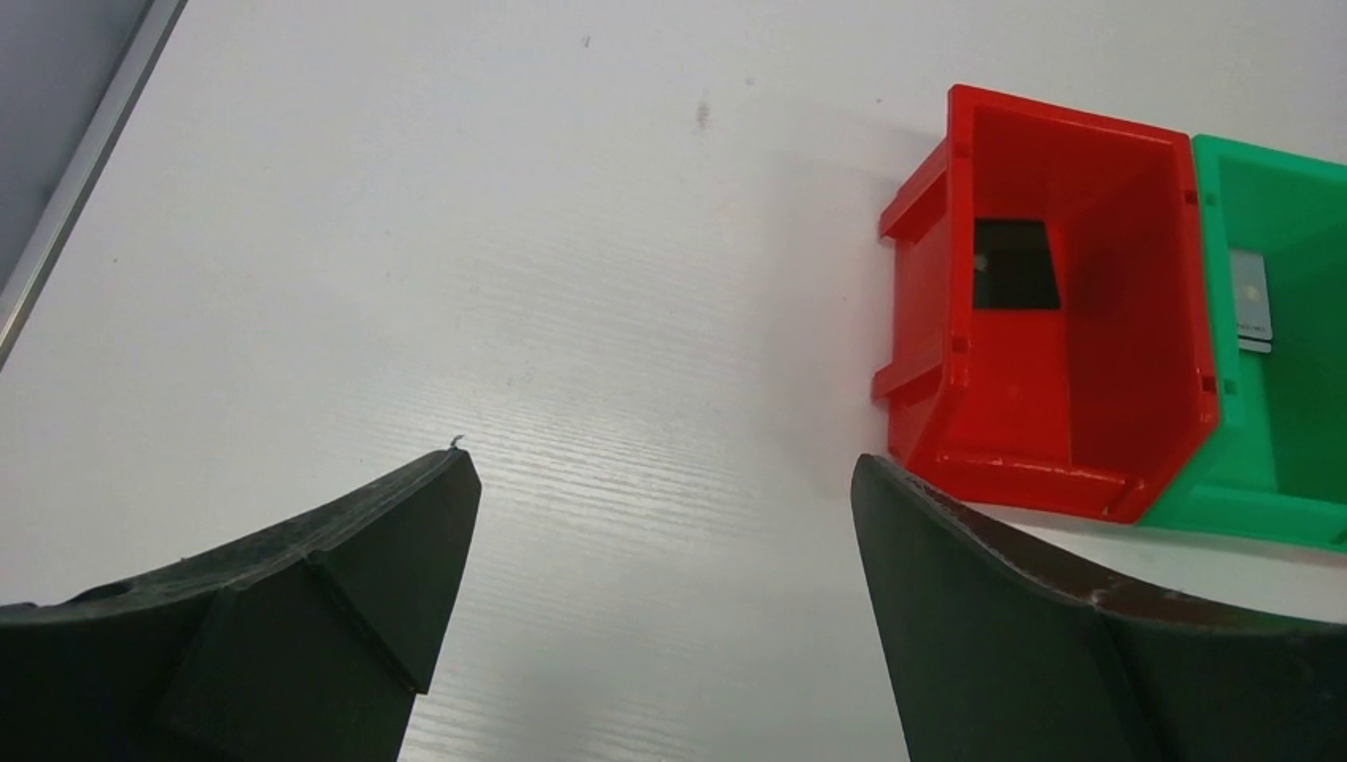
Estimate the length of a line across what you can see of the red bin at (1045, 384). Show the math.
True span ≈ 18.1 cm
Edge pixels: (1040, 508), (1059, 107)
Span in pixels = √((1059 - 1040)² + (508 - 107)²) = 401 px
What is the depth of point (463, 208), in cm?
34.0
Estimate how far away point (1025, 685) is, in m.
0.073
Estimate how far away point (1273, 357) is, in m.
0.374
